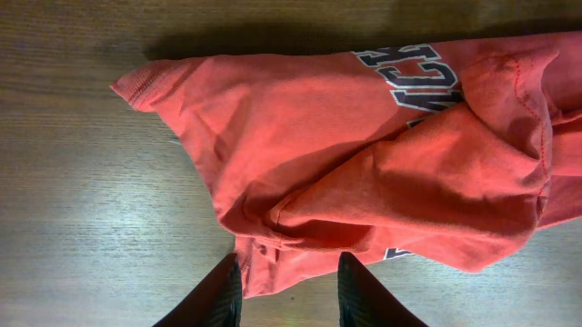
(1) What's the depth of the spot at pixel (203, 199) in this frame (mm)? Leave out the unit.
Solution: 240
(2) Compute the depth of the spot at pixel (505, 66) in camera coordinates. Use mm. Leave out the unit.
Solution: 150
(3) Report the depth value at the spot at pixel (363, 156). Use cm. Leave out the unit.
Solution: 17.9
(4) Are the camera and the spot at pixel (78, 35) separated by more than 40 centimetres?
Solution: no
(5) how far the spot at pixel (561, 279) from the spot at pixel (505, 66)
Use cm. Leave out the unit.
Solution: 25.1
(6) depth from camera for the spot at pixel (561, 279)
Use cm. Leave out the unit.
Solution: 27.7
